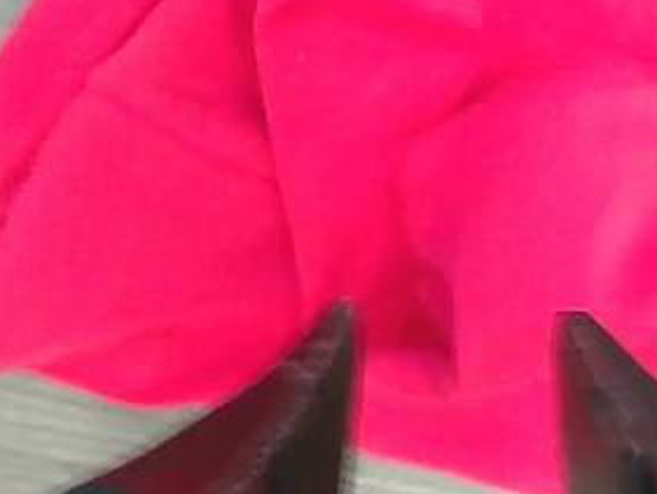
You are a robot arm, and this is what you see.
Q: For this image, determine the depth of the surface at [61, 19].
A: 224 mm.
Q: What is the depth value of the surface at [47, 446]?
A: 234 mm.
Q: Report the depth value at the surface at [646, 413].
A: 95 mm.
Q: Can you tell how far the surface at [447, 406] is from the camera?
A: 223 mm.
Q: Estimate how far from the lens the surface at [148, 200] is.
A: 217 mm.
